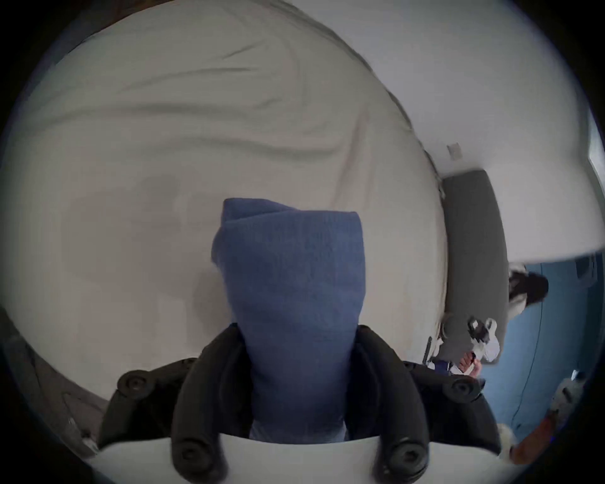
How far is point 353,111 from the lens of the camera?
16.35 inches

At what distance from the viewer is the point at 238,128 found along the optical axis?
0.201 meters

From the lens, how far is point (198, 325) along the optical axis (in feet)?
0.490

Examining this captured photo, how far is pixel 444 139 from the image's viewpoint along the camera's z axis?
925 millimetres

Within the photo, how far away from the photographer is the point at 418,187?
73.2 cm

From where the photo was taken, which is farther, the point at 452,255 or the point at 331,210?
the point at 452,255

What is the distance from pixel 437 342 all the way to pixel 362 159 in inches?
48.60

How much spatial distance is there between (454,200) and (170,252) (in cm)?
173.2

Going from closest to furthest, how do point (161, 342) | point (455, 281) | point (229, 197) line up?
point (161, 342) → point (229, 197) → point (455, 281)

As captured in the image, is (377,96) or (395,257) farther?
(377,96)

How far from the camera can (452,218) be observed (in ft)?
3.599

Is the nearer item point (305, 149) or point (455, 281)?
point (305, 149)

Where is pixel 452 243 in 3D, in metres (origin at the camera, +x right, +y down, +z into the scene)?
(1.127, 0.008, 1.039)

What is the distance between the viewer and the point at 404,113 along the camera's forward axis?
2.934ft

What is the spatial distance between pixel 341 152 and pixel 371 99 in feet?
1.670

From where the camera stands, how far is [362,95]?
1.631ft

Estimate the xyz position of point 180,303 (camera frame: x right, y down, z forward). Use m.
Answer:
(-0.119, 0.059, 0.142)

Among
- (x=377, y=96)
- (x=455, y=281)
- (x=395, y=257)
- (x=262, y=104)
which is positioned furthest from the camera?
(x=455, y=281)

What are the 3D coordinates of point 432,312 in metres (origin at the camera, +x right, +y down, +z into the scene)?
(0.680, 0.367, 0.737)

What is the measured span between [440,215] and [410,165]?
0.686m

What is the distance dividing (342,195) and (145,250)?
307 mm

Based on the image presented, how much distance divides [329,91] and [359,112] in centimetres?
12.9

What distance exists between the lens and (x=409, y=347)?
512 millimetres
